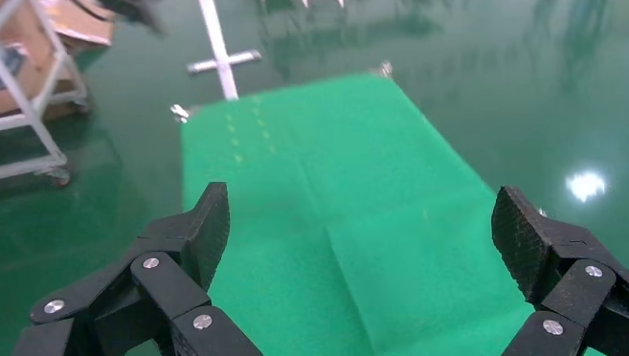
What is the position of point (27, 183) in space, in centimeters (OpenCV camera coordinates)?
(-136.9, 2.5, 205.9)

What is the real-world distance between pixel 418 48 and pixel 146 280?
2912mm

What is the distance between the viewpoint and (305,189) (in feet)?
3.03

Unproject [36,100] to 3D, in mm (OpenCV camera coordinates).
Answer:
(-1191, -336, 1847)

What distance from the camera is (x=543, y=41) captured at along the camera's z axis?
257.4 cm

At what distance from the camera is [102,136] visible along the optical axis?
2.27 meters

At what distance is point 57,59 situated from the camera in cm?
216.3

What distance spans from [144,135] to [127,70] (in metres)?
0.91

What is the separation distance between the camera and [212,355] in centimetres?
7.7

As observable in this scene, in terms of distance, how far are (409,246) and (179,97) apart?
202.0cm

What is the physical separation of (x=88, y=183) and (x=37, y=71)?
0.56m

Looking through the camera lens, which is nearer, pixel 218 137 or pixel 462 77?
pixel 218 137

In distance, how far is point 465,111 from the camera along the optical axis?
2.16m

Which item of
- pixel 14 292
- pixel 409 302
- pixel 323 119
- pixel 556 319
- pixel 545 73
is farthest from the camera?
pixel 545 73

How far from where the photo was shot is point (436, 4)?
3257 millimetres

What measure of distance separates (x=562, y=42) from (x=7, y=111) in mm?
2972

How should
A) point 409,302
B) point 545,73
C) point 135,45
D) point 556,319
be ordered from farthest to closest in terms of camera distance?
point 135,45, point 545,73, point 409,302, point 556,319

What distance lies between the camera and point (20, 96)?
5.613ft

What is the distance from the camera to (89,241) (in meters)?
1.69

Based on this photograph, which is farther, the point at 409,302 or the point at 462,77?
the point at 462,77

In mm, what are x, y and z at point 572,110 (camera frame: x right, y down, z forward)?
(1302, -341, 2024)

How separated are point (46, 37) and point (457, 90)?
2.18m
